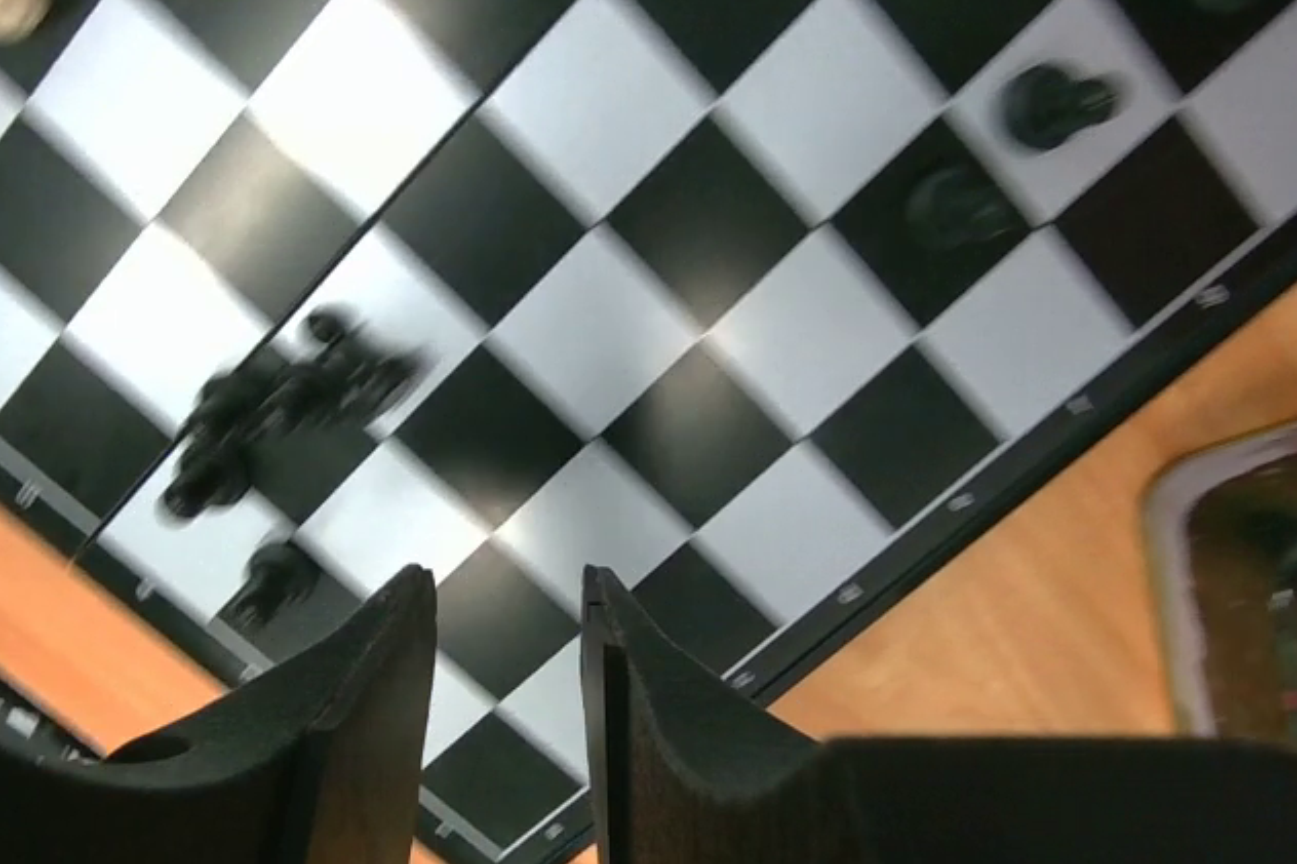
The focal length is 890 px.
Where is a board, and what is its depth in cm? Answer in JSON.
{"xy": [745, 397], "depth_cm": 18.7}
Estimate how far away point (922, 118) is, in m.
0.169
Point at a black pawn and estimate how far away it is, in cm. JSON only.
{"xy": [1059, 103], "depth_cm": 15.7}
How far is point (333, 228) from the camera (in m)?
0.178
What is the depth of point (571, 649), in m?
0.207
